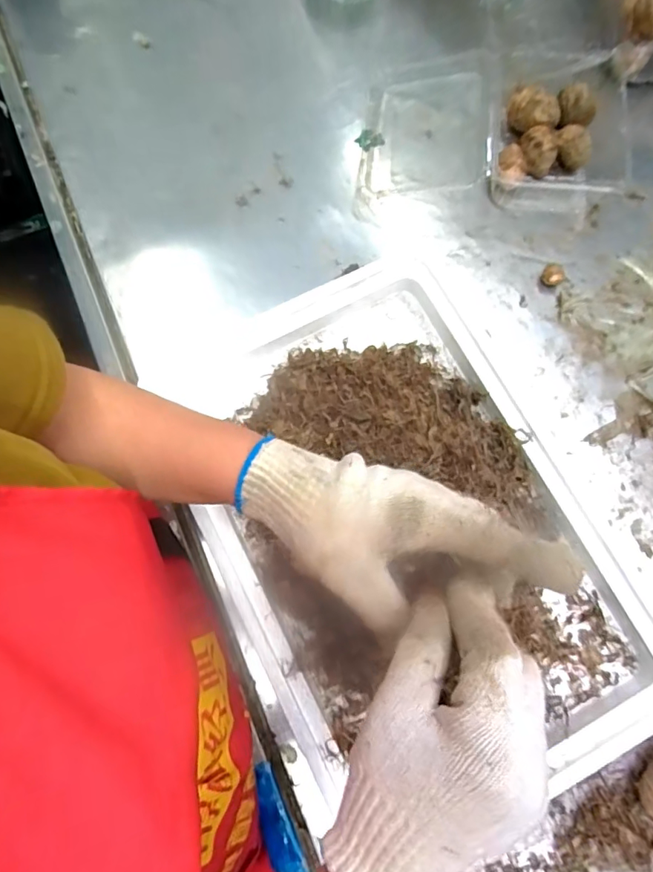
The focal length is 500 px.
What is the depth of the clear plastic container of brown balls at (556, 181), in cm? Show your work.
Endpoints: (556, 51), (556, 213)
Physical size ≈ 17.3 cm
Size in the image = 213 - 51 = 162 px
Distance from the camera = focal length · physical size / size in the image = 500 · 17.3 / 162 = 53.4 cm
